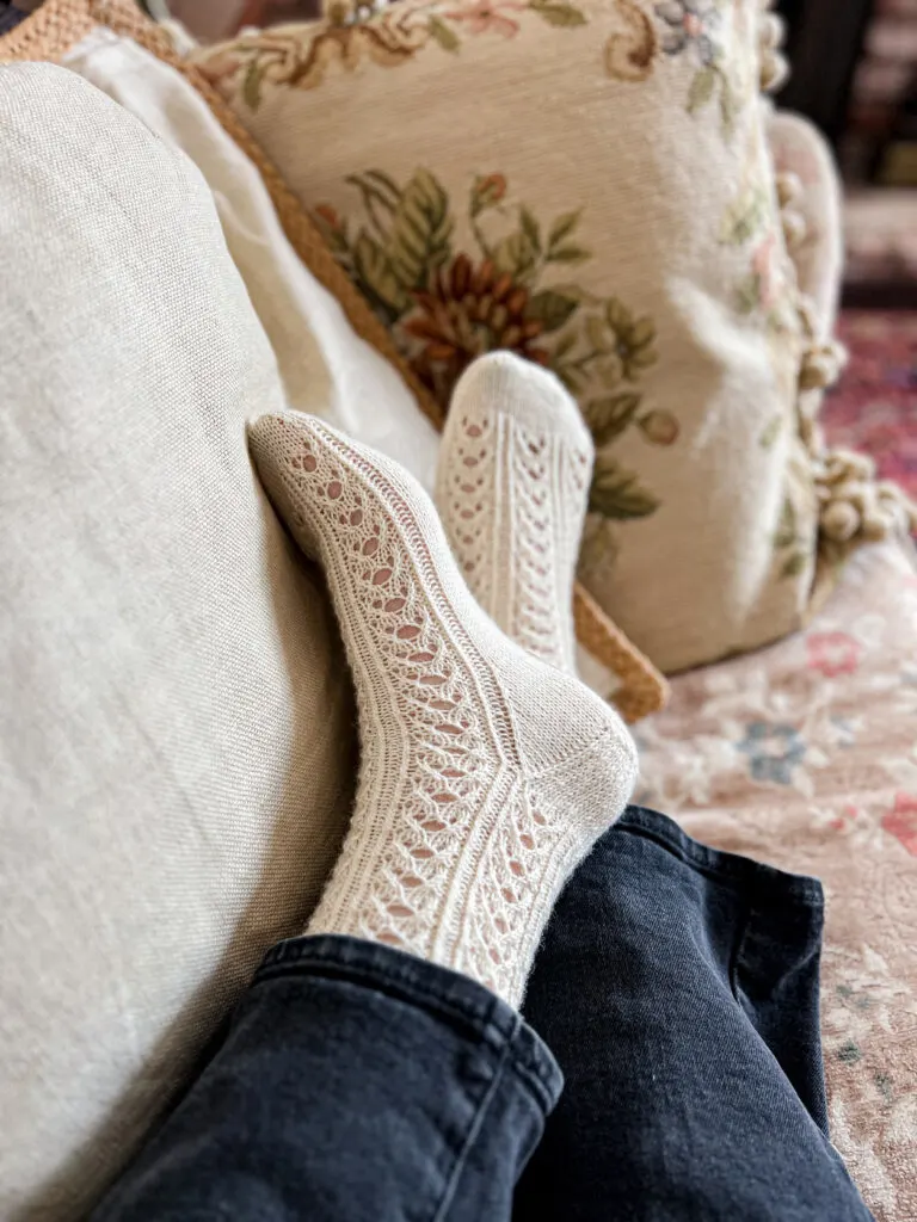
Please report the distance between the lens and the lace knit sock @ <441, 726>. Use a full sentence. Relative to the camera, the lace knit sock @ <441, 726> sits at a depth of 25.5 in.
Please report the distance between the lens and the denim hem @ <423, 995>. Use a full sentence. Relative to the camera, the denim hem @ <423, 995> sits at a depth of 21.3 in.
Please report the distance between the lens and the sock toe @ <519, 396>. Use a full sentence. Relative to the camera, the sock toe @ <519, 396> sits at a depth of 30.4 in.
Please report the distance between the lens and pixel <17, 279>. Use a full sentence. Relative to the camera, pixel <17, 279> sits at a depth of 21.6 in.
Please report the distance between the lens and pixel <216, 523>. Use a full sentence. Relative to the camera, pixel <216, 523> sits at a depth of 23.8 in.
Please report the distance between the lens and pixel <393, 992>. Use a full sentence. Relative to the camera, pixel <393, 992> sits at a depth of 21.2 in.
